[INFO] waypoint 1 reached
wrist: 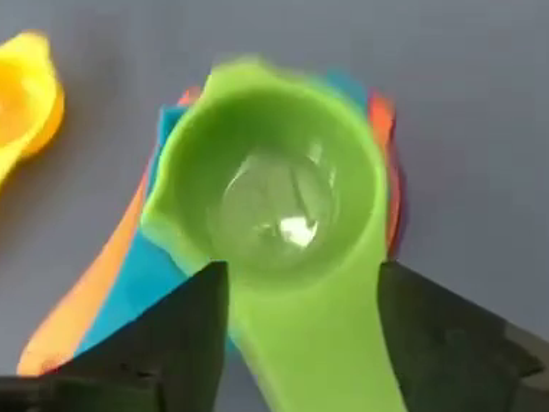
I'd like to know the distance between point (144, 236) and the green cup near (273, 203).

About 4.2 centimetres.

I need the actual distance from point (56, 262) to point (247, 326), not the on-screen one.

They're about 11.5 centimetres apart.

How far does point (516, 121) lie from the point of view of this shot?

Roughly 20.9 centimetres from the viewpoint.

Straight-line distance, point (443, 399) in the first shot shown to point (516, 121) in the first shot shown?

I'd say 16.9 centimetres.

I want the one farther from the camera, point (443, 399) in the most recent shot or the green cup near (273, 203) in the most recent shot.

Probably the green cup near (273, 203) in the most recent shot.

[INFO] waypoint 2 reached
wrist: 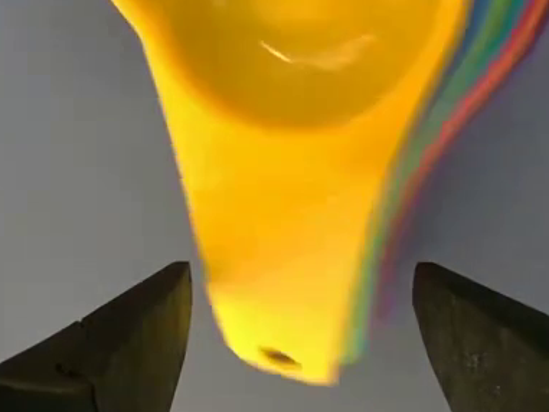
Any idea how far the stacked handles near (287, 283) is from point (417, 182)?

That's roughly 5.3 centimetres.

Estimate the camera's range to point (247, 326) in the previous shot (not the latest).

Close to 13.4 centimetres.

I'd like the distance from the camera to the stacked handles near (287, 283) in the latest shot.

Roughly 12.1 centimetres from the viewpoint.

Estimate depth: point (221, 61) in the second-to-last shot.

I'd estimate 22.4 centimetres.

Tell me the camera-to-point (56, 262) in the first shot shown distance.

Approximately 20.5 centimetres.

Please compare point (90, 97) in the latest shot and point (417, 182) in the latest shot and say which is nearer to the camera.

Point (417, 182) in the latest shot is closer.

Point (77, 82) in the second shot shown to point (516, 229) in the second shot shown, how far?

Approximately 15.5 centimetres.

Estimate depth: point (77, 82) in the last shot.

Point (77, 82) in the last shot sits about 16.7 centimetres away.

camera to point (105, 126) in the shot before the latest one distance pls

22.0 centimetres.

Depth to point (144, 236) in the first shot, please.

13.9 centimetres from the camera.

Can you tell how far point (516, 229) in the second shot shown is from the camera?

That's 13.8 centimetres.

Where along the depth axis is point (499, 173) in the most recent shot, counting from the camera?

Depth: 13.6 centimetres.

